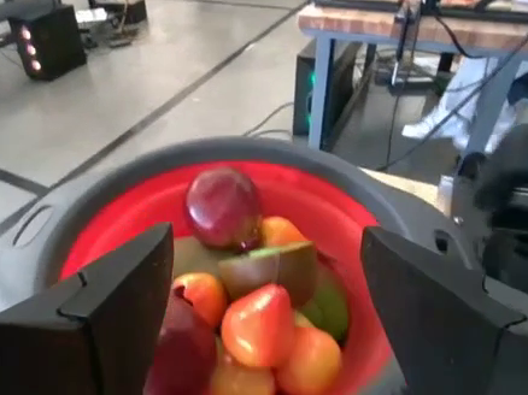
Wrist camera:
In gripper-forward terms, how far away is the dark red round fruit located at (223, 206) from the tips? (in cm)
Answer: The dark red round fruit located at (223, 206) is 9.9 cm ahead.
lateral offset of the dark red round fruit located at (223, 206) from the gripper fingers? (in cm)
Answer: Should be 1.6 cm to the left.
